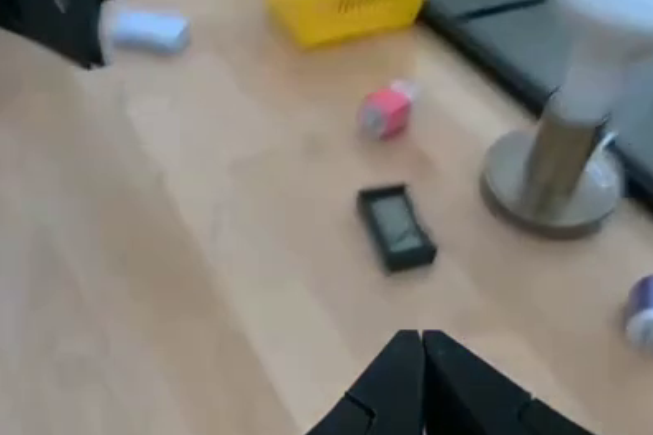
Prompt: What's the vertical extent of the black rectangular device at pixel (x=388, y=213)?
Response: 1.6 cm

